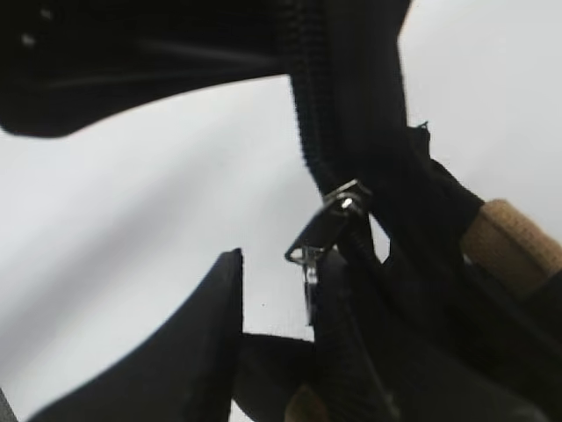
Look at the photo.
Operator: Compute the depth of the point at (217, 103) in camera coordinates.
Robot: It's about 421 millimeters away.
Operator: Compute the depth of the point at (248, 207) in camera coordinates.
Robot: It's about 360 millimeters away.
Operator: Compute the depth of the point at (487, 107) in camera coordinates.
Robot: It's about 342 millimeters away.
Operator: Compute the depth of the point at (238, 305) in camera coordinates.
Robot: It's about 107 millimeters away.
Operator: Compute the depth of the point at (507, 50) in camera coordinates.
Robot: It's about 362 millimeters away.
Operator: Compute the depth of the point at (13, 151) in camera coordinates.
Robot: It's about 466 millimeters away.
